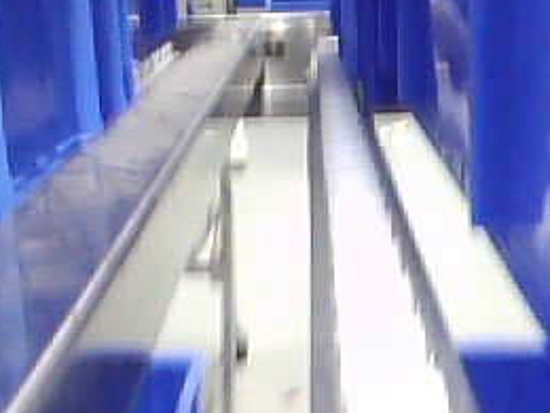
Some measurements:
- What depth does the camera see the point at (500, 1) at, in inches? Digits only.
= 10.6
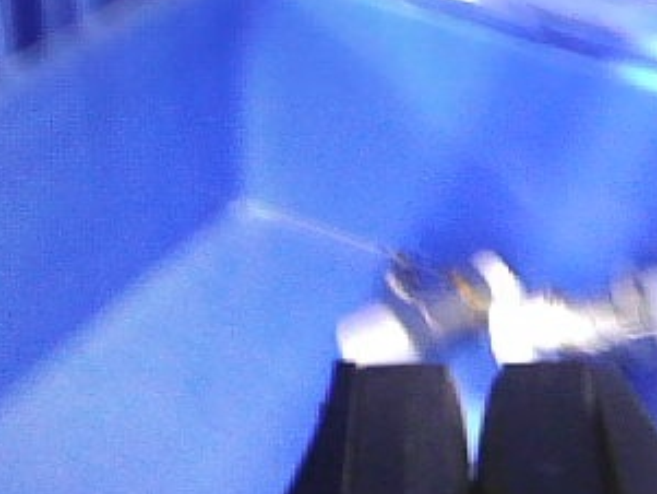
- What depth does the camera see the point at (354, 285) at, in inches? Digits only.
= 22.4
